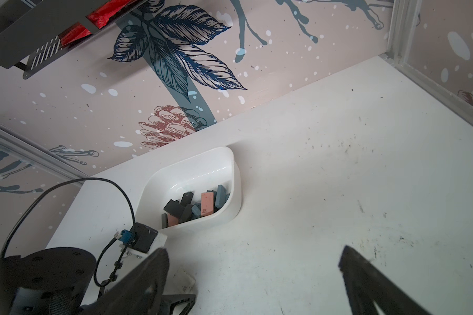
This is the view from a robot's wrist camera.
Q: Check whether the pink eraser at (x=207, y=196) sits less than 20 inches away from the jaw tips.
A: yes
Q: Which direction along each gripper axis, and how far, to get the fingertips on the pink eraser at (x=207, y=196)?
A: 3.9 inches left / 5.9 inches down / 9.2 inches forward
